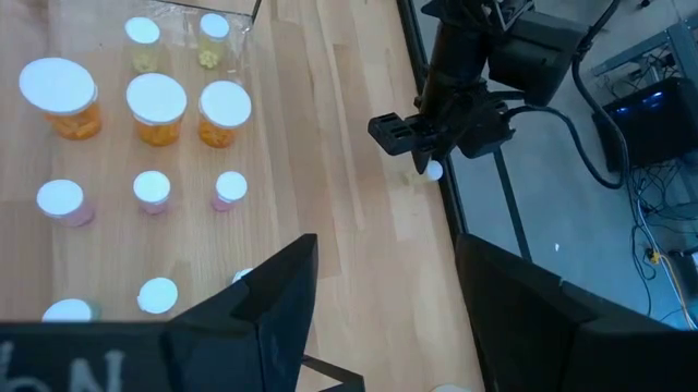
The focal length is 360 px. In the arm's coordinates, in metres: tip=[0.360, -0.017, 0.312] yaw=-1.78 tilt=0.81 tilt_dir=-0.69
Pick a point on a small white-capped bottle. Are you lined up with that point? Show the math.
Small white-capped bottle: at (151, 183)
Going straight down, the gripper lands at: (229, 300)
Error right in the image ≈ -0.084 m
Error up in the image ≈ 0.084 m
Image right, in the arm's axes = (cos(yaw), sin(yaw)) = (cos(-1.78), sin(-1.78)) = (-0.208, -0.978)
Image up, in the arm's axes = (-sin(yaw), cos(yaw)) = (0.978, -0.208)
Move = error right × image right + error up × image up = -0.084 × (-0.208, -0.978) + 0.084 × (0.978, -0.208) = (0.100, 0.065) m
New position = tip + move = (0.360, -0.017) + (0.100, 0.065) = (0.460, 0.048) m
Length of the move = √(0.100² + 0.065²) = 0.119 m
Lined up (within 0.02 m)? 0.119 ≥ 0.02, so no
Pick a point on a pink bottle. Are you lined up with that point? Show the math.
Pink bottle: at (61, 203)
Going straight down, the gripper lands at: (229, 300)
Error right in the image ≈ -0.139 m
Error up in the image ≈ 0.061 m
Image right, in the arm's axes = (cos(yaw), sin(yaw)) = (cos(-1.78), sin(-1.78)) = (-0.208, -0.978)
Image up, in the arm's axes = (-sin(yaw), cos(yaw)) = (0.978, -0.208)
Move = error right × image right + error up × image up = -0.139 × (-0.208, -0.978) + 0.061 × (0.978, -0.208) = (0.089, 0.123) m
New position = tip + move = (0.360, -0.017) + (0.089, 0.123) = (0.449, 0.106) m
Length of the move = √(0.089² + 0.123²) = 0.152 m
Lined up (within 0.02 m)? 0.152 ≥ 0.02, so no
